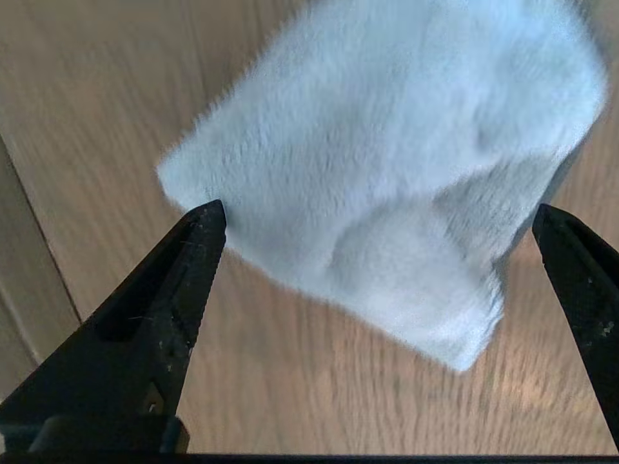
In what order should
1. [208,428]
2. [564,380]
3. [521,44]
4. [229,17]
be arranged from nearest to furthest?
[521,44]
[229,17]
[564,380]
[208,428]

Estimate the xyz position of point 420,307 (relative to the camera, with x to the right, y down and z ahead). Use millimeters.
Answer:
(48, 33, 182)

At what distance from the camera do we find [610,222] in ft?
0.521

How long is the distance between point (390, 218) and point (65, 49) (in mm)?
151

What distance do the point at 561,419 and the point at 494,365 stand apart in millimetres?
50

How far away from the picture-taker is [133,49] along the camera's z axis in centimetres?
17.7

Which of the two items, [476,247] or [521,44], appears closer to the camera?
[521,44]

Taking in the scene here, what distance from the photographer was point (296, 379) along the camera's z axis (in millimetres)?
247

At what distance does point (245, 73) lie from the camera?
16.8 centimetres

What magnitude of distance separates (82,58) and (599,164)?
0.211 m

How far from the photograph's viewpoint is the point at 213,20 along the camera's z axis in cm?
16.3

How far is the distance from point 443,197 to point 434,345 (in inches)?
2.98

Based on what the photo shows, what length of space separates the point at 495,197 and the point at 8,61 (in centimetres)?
21.1

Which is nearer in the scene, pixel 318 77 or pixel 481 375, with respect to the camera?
pixel 318 77

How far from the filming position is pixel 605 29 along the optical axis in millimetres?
131

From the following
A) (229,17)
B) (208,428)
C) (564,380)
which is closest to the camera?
(229,17)

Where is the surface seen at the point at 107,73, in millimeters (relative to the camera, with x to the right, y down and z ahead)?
(-84, -66, 185)

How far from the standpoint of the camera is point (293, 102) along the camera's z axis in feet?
0.499

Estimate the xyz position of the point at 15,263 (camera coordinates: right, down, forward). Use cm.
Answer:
(-15.2, 1.7, 23.1)

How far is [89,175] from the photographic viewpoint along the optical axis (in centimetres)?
21.3

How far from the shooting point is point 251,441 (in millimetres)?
284

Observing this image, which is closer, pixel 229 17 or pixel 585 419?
pixel 229 17

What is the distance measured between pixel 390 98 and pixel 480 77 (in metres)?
0.030
